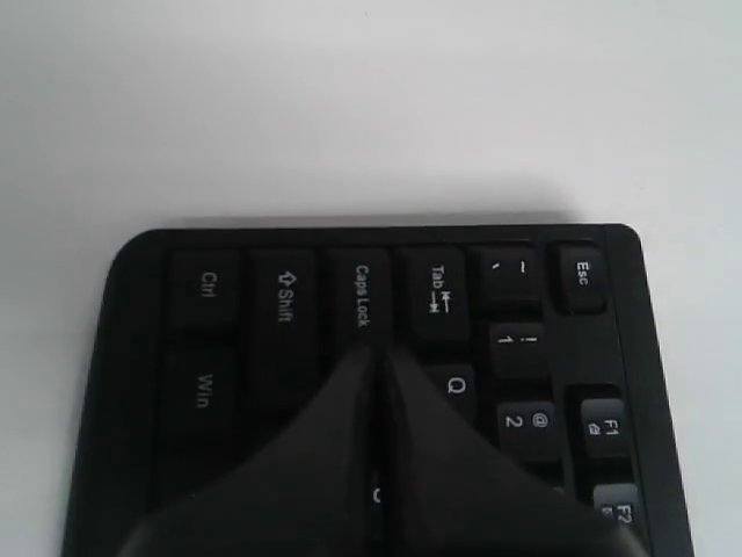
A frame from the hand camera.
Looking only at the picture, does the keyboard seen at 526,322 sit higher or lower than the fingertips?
Higher

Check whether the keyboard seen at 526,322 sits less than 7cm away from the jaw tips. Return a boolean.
True

